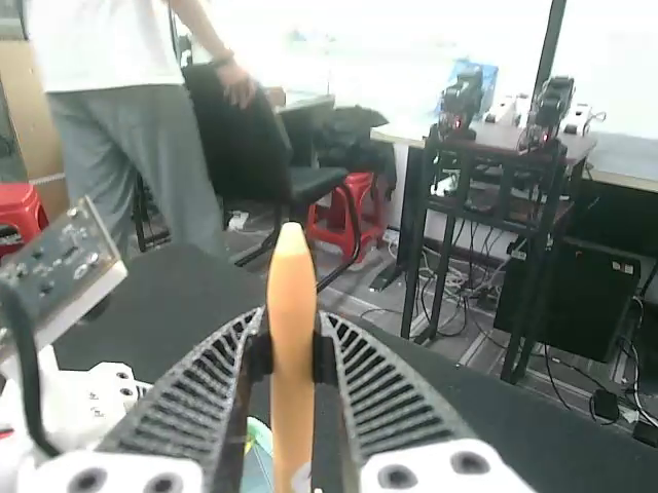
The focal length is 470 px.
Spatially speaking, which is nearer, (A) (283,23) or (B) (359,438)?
(B) (359,438)

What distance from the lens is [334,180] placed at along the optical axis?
1745 millimetres

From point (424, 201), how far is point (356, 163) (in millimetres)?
689

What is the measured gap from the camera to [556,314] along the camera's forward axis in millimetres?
1570

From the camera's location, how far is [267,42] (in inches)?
84.53

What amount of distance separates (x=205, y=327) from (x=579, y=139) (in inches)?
42.59

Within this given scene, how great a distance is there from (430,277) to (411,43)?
944 millimetres

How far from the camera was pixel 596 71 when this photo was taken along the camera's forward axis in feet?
4.61

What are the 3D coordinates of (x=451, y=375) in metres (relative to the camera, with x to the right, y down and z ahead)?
(0.144, 0.152, 0.525)

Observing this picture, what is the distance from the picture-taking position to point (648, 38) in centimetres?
130.0

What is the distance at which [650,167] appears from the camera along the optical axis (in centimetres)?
124.3

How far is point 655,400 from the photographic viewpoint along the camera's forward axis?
1437 millimetres

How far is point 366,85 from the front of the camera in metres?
1.94

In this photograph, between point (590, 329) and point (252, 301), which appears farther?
point (590, 329)

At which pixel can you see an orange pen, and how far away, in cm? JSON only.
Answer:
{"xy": [292, 329], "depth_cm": 12.2}

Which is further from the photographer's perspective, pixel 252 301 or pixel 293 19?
pixel 293 19

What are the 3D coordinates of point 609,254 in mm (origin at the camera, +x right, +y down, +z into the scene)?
(865, 44, 1419)

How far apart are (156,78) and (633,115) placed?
1.35 meters
